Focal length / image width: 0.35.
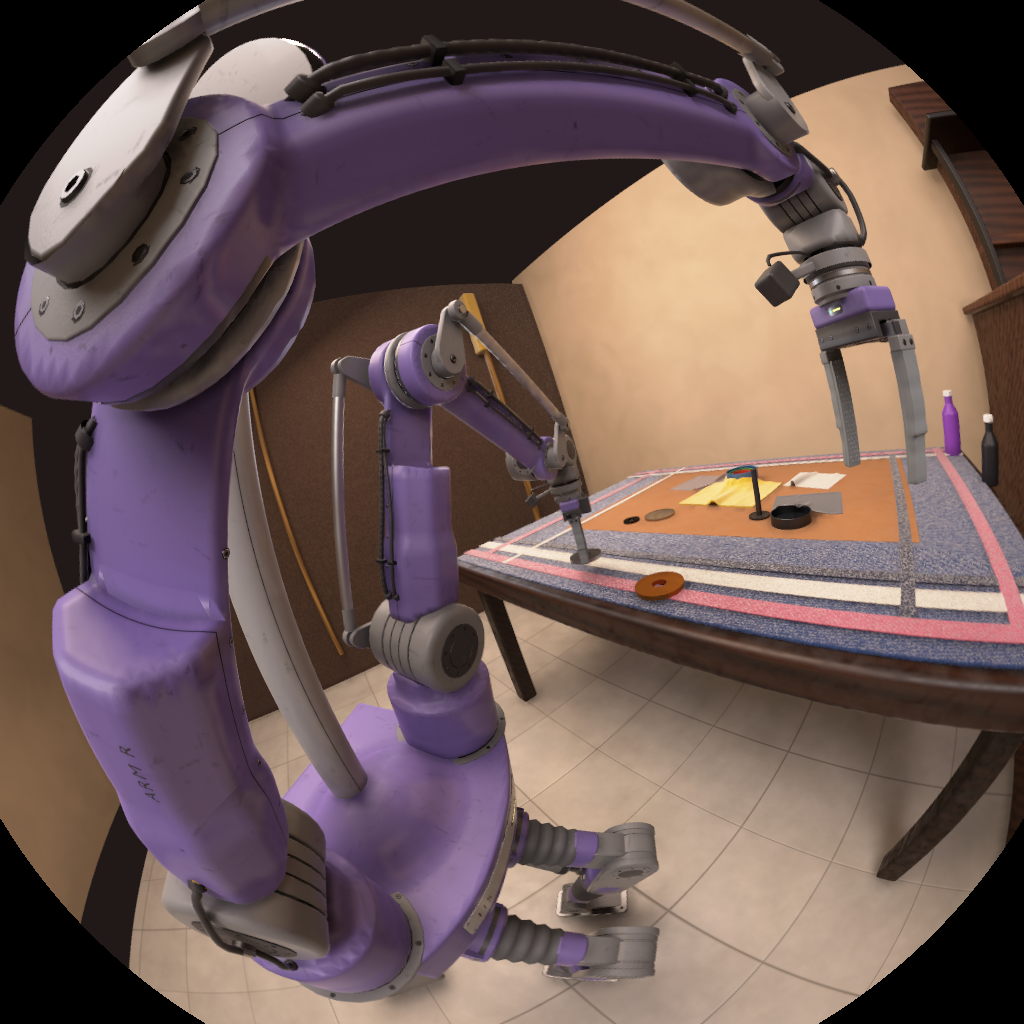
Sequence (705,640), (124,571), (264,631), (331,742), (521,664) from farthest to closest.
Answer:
(521,664) → (705,640) → (331,742) → (264,631) → (124,571)

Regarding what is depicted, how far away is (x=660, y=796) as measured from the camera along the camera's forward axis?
2.547ft

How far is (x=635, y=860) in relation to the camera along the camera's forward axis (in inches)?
14.10

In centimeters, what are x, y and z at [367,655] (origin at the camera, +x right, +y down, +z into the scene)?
(-94.6, 93.9, 209.7)

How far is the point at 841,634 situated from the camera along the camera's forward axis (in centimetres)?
32.0

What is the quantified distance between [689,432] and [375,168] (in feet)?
7.757

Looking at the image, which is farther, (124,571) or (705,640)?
(705,640)

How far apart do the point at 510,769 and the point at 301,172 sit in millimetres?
558

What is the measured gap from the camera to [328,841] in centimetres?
23.6

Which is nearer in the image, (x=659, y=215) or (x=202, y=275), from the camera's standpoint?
(x=202, y=275)

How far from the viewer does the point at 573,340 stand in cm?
256.4

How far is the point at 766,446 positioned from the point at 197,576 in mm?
2245

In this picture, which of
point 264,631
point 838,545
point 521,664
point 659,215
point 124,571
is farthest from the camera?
point 659,215

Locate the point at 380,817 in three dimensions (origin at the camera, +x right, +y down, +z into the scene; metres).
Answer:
(-0.141, 0.327, 0.268)

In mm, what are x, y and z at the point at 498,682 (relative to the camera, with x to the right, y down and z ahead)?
(-67, 849, 1655)

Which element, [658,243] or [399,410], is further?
[658,243]

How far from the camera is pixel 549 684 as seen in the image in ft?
5.012

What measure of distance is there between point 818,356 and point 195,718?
217.5 cm

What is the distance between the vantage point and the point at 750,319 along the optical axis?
144.8 centimetres

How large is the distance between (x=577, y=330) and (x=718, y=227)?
4.439 ft

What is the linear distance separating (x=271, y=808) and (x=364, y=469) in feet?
7.236

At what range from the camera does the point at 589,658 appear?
162.9 cm

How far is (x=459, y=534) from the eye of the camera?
2454mm
